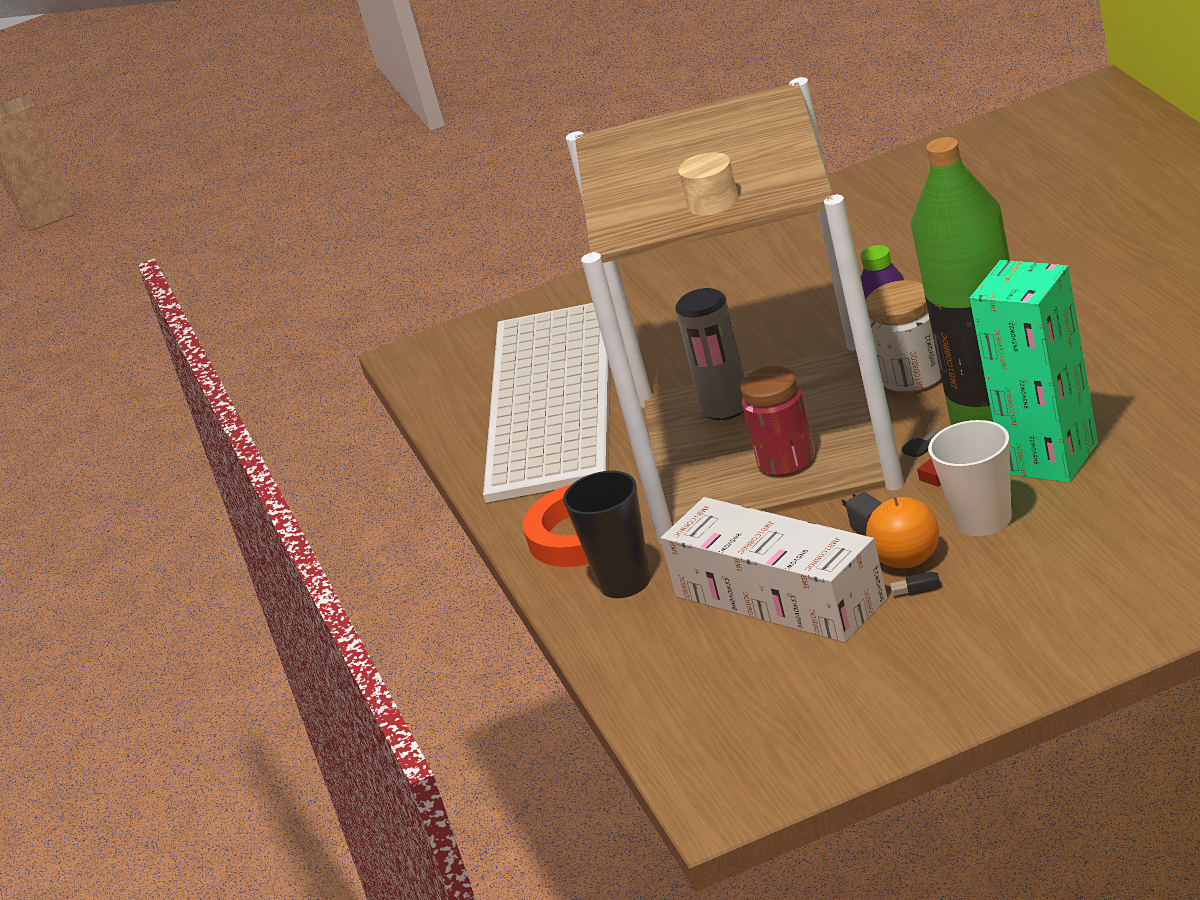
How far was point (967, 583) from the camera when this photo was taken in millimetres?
2713

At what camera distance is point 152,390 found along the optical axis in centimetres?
536.7

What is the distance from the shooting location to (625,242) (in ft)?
8.968

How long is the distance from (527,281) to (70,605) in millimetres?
1095

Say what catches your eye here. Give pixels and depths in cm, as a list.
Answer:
- cylinder (708, 183): 272.2 cm
- box (775, 568): 268.3 cm

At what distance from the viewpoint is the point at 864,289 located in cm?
303.9

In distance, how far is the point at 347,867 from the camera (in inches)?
159.96

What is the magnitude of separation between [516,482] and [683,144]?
15.77 inches

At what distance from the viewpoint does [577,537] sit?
9.469ft

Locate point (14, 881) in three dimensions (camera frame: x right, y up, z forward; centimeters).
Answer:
(-84.6, -62.4, 421.4)

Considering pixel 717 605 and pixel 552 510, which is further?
pixel 552 510

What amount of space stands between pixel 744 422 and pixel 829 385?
0.100 m

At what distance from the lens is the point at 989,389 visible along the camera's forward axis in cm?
279.6

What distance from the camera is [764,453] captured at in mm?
2908

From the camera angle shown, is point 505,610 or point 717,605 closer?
point 717,605

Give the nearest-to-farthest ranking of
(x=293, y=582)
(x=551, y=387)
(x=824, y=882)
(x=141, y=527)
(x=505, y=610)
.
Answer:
1. (x=293, y=582)
2. (x=551, y=387)
3. (x=824, y=882)
4. (x=505, y=610)
5. (x=141, y=527)

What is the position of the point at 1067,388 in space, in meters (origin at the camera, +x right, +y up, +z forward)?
(0.446, 0.059, 2.781)

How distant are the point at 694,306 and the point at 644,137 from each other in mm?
185
